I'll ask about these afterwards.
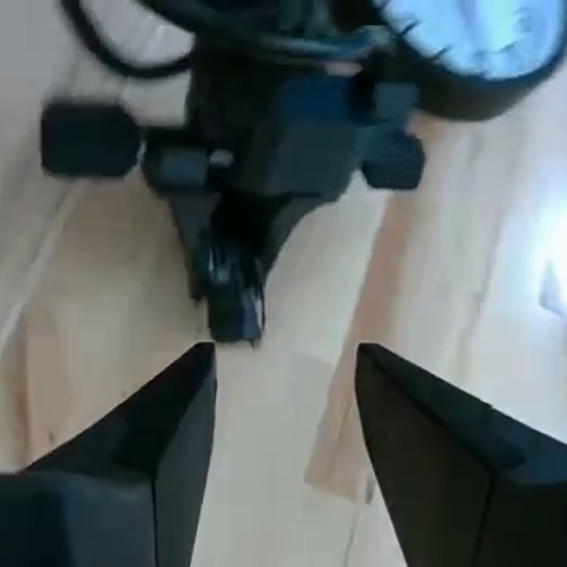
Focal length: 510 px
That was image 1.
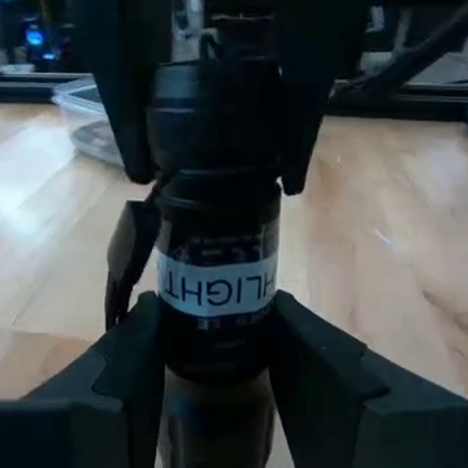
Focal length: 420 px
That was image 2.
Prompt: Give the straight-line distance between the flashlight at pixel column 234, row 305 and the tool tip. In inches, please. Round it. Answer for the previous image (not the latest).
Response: 6

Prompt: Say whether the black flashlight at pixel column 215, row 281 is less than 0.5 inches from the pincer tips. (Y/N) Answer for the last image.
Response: N

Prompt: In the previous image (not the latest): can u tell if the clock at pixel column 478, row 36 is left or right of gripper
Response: right

